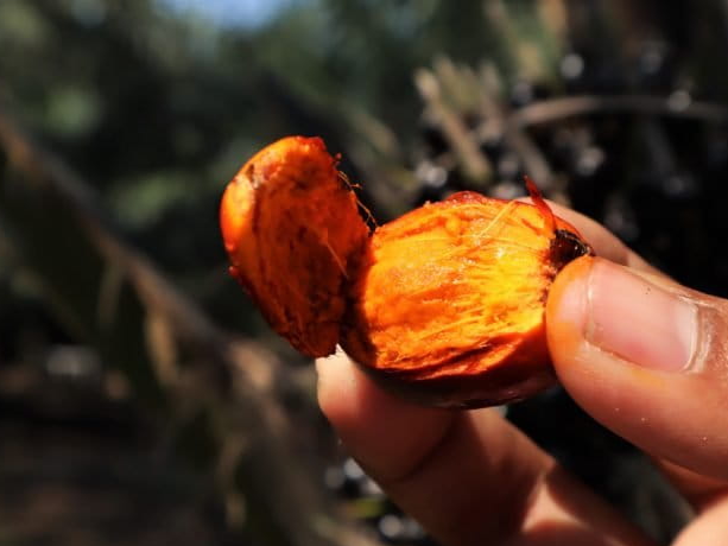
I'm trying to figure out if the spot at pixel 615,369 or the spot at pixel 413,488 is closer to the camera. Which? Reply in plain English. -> It looks like the spot at pixel 615,369 is nearer.
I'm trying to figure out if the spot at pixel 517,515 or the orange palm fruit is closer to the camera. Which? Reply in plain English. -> It looks like the orange palm fruit is nearer.
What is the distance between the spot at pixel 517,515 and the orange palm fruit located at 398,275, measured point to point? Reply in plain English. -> Estimated: 8 centimetres.
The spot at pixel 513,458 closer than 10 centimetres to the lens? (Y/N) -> N.
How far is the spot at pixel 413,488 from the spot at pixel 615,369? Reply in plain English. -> They're about 6 centimetres apart.
